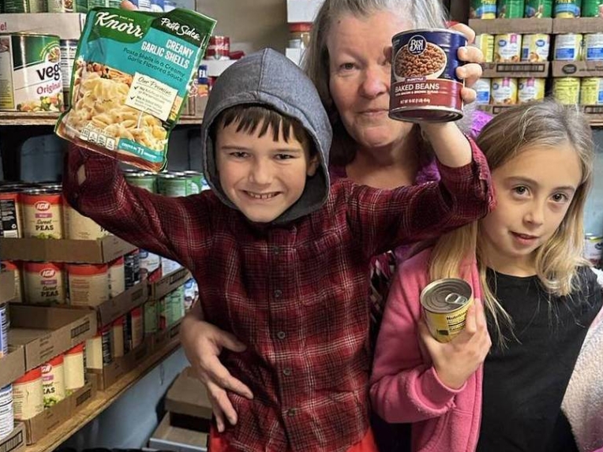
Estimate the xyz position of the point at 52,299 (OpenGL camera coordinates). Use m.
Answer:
(-0.65, -0.19, -1.74)

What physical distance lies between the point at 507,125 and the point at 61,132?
82cm

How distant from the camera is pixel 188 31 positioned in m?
1.05

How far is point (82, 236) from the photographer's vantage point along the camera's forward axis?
5.55 feet

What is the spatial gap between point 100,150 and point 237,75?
0.27 metres

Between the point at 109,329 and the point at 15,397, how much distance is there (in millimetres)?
383

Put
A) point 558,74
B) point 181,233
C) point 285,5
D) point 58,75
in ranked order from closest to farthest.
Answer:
point 181,233 < point 58,75 < point 558,74 < point 285,5

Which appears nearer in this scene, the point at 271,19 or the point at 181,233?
the point at 181,233

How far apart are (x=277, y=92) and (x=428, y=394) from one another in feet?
1.94

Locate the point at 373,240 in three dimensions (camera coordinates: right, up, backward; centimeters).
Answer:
(13, -3, -122)

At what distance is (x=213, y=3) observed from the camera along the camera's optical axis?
340 cm

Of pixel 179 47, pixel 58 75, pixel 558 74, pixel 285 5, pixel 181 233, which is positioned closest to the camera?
pixel 179 47

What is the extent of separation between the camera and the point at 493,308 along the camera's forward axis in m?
1.31

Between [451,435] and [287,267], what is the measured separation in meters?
0.46

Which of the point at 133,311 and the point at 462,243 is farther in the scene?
the point at 133,311

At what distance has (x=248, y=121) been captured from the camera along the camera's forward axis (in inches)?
43.4

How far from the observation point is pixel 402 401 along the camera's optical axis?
1.21 m

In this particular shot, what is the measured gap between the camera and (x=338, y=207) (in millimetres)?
1229

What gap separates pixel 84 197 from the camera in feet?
3.66

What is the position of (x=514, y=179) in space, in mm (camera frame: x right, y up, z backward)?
(405, 88, -1250)

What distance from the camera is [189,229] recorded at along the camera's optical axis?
1.24 m

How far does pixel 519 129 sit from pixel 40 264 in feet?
3.97
